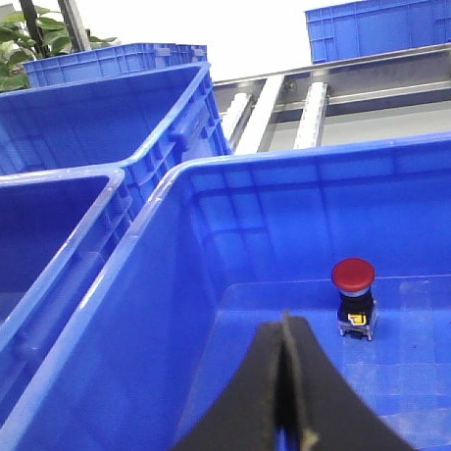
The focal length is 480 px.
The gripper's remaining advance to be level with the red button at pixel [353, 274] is 0.29 m.
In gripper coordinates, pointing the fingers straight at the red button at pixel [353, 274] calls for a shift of 0.07 m right and 0.12 m down.
